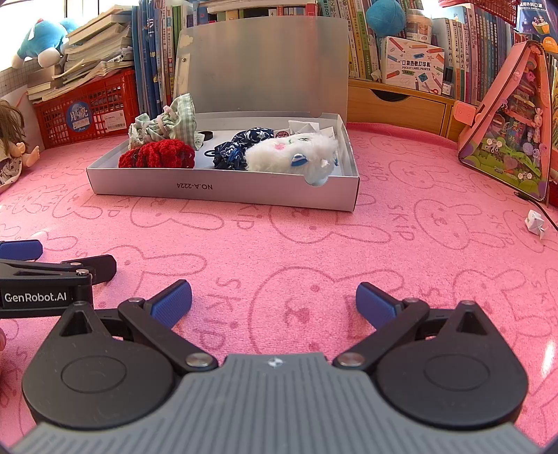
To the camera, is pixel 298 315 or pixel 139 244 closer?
pixel 298 315

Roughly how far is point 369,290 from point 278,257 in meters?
0.078

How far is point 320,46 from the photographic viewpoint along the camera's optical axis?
361 millimetres

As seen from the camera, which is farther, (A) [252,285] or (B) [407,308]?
(A) [252,285]

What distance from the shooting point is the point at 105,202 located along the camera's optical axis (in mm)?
248

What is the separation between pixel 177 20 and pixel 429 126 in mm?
536

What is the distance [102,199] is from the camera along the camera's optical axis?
0.831ft

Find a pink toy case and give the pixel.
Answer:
[509, 122]

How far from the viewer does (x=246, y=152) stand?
23.0 cm

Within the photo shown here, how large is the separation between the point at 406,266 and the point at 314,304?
7.9 centimetres

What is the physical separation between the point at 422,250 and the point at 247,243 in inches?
5.62

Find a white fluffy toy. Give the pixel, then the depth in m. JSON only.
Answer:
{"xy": [289, 153], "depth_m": 0.216}

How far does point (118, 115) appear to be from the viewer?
17.74 inches

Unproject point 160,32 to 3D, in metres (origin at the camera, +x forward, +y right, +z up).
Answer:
(0.367, -0.226, 0.370)

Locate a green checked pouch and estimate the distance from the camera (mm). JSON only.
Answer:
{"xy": [167, 122], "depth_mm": 263}

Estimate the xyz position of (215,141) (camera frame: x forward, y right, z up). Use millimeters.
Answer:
(377, -94, 124)

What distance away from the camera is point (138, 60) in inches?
15.39

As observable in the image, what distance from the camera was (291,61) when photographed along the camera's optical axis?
0.384 metres

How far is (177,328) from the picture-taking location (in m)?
0.136

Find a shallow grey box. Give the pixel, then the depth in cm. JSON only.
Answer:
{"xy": [223, 190], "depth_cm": 23.2}

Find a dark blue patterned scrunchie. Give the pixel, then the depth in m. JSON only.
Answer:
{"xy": [236, 149], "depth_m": 0.262}

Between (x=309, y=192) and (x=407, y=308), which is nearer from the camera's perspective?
(x=407, y=308)
